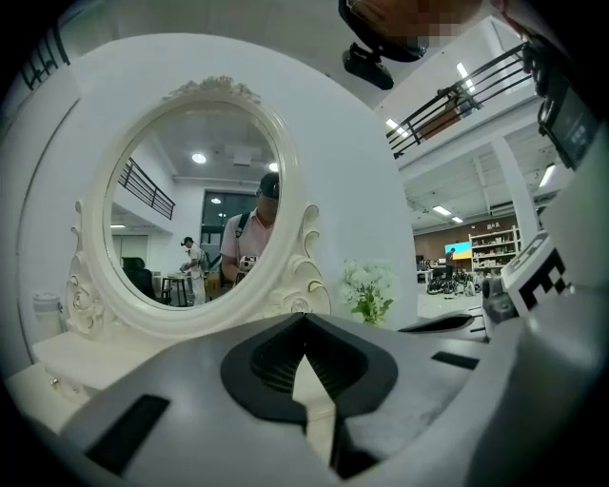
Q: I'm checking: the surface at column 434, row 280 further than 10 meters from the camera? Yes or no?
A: No.
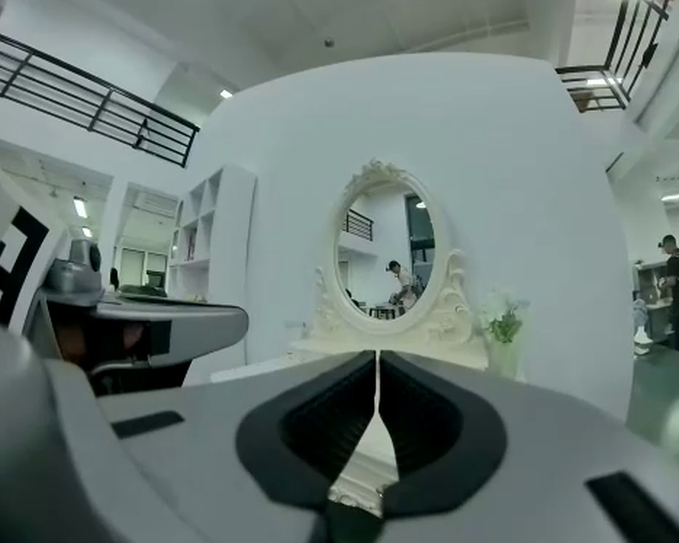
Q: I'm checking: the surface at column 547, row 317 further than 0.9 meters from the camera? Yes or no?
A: No.
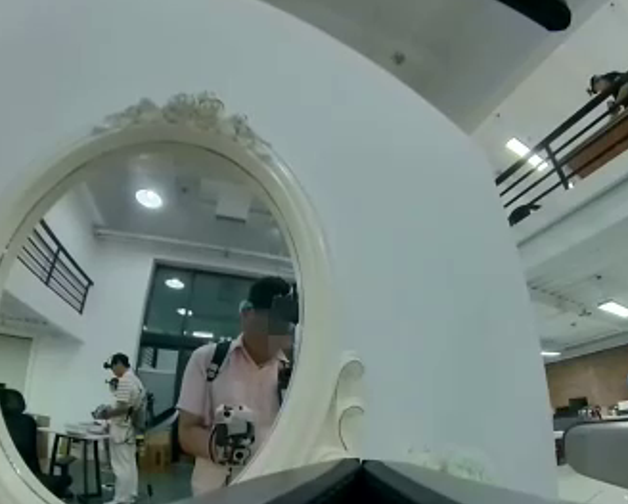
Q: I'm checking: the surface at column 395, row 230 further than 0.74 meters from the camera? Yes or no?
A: No.
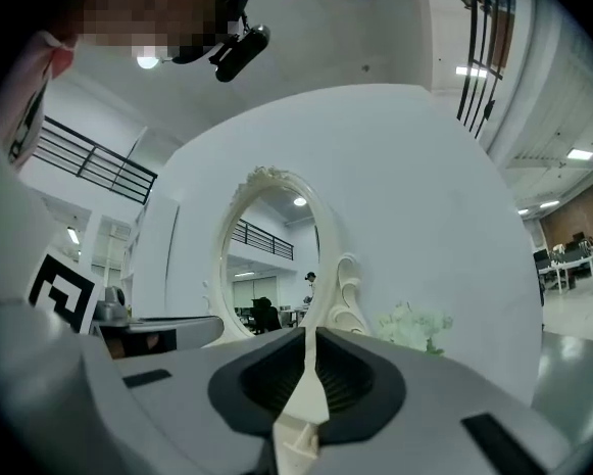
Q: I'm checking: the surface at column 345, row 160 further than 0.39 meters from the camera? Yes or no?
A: Yes.
